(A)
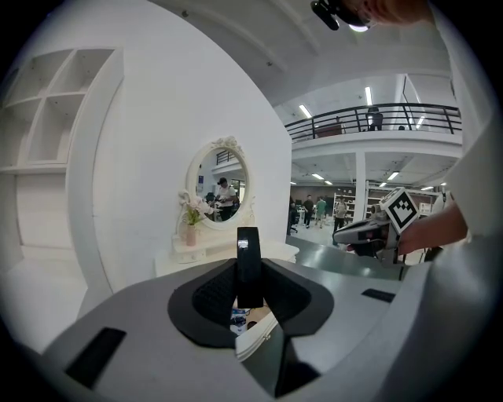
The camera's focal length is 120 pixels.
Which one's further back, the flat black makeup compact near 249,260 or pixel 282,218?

pixel 282,218

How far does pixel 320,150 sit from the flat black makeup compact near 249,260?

approximately 3.62 m

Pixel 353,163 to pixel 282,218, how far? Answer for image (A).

approximately 3.45 m

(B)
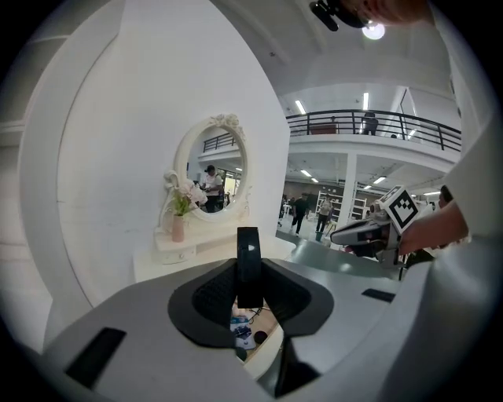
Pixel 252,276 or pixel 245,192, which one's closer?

pixel 252,276

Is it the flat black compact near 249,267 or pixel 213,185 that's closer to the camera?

the flat black compact near 249,267

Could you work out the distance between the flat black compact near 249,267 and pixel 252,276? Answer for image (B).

approximately 0.01 m

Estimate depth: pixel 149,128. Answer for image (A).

approximately 0.51 m

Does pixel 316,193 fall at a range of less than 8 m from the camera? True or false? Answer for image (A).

true

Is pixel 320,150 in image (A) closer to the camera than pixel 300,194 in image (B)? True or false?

true

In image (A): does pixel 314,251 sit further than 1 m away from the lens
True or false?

true

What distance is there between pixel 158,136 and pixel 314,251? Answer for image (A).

approximately 3.43 m

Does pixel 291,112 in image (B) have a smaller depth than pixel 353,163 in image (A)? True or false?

false

